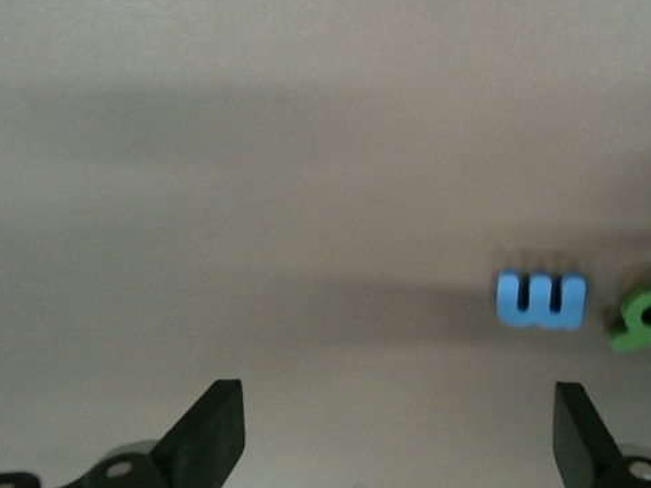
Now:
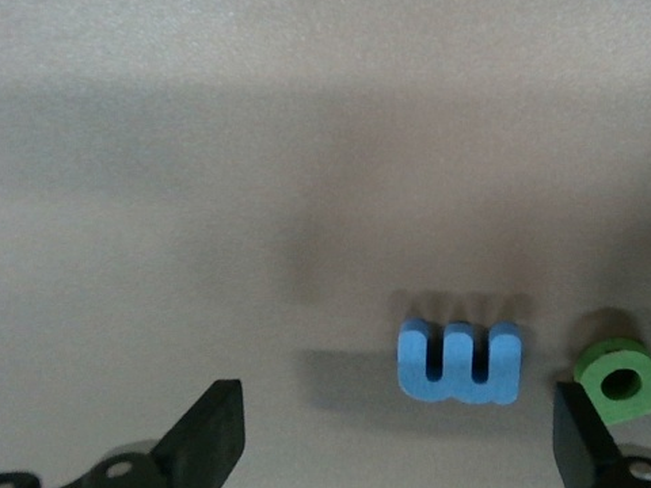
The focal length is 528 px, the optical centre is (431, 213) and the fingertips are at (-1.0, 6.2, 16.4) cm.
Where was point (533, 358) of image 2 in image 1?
[593, 296]
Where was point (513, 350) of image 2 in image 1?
[578, 290]
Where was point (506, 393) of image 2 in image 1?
[573, 321]
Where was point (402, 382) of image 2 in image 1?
[499, 312]
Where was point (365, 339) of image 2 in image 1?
[473, 282]
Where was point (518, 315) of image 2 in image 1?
[582, 266]
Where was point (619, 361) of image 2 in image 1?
out of view
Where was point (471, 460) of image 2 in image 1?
[545, 371]
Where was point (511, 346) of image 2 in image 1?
[577, 288]
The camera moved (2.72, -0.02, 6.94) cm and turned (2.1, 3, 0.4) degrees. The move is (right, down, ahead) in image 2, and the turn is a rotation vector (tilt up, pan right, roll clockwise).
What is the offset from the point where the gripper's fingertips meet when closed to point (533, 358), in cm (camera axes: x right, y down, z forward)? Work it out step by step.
Match in image 1: (593, 296)
Lens distortion: small
With the camera's turn undone = (593, 296) rotated by (-2.1, -3, -0.4) degrees = (565, 314)
Disparity in y = 314 - 358 = -44 px
Pixels from centre = 314 - 213 = 101 px
Depth = (focal length · move down - pixels from centre · move ahead) / disparity = (528 · (-0.02) - 101 · 6.94) / (-44) = (-10.56 - 700.94) / (-44) = -711.5 / (-44) = 16.2 cm
Right of the camera = (x - centre x) · depth / focal length = (533 - 431) · 16.2 / 528 = 3.1 cm
Down from the camera = (y - centre y) · depth / focal length = (358 - 213) · 16.2 / 528 = 4.4 cm
Offset = (right, down, depth) - fingertips = (3.1, 4.4, 16.2) - (-1.0, 6.2, 16.4) = (4.1, -1.8, -0.2) cm
Between the fingers? maybe
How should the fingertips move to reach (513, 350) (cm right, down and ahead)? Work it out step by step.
Match in image 1: (578, 290)
Lens distortion: small
With the camera's turn undone = (578, 290) rotated by (-2.1, -3, -0.4) degrees = (550, 308)
Disparity in y = 308 - 350 = -42 px
Pixels from centre = 308 - 213 = 95 px
Depth = (focal length · move down - pixels from centre · move ahead) / disparity = (528 · (-0.02) - 95 · 6.94) / (-42) = (-10.56 - 659.3) / (-42) = -669.86 / (-42) = 15.9 cm
Right of the camera = (x - centre x) · depth / focal length = (513 - 431) · 15.9 / 528 = 2.5 cm
Down from the camera = (y - centre y) · depth / focal length = (350 - 213) · 15.9 / 528 = 4.1 cm
Offset = (right, down, depth) - fingertips = (2.5, 4.1, 15.9) - (-1.0, 6.2, 16.4) = (3.5, -2.1, -0.5) cm
Between the fingers? no
